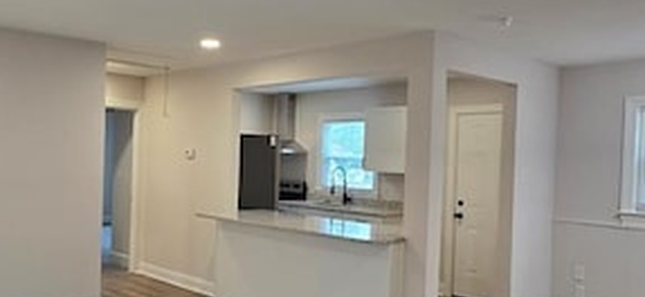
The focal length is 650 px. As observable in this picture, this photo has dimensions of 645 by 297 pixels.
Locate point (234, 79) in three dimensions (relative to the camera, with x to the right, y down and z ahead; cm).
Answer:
(-84, -65, 624)

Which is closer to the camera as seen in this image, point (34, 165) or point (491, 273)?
point (34, 165)

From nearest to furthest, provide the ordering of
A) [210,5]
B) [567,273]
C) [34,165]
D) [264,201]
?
[210,5], [34,165], [567,273], [264,201]

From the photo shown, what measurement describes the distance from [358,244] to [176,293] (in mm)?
2513

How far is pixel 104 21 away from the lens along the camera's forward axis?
4465 millimetres

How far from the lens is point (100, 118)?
17.4ft

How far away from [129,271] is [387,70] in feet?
14.0

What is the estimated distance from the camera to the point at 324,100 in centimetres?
767

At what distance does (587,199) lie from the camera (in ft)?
18.9

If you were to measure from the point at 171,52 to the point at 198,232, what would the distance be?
192 cm

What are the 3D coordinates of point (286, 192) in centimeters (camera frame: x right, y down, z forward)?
(-44, 53, 775)

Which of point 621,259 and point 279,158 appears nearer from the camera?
point 621,259

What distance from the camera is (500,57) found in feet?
16.9

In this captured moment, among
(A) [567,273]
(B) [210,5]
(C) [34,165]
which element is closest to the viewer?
(B) [210,5]

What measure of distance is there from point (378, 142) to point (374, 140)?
0.07 metres

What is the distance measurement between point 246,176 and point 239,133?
93 cm

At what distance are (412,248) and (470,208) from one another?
7.66 ft

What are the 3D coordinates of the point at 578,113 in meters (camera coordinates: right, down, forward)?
(2.23, -0.29, 5.84)

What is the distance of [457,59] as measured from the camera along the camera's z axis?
4.71m

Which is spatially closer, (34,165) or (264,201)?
(34,165)

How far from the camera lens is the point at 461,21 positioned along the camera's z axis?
4261 mm

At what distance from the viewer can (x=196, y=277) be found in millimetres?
6599

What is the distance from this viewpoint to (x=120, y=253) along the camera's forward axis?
311 inches
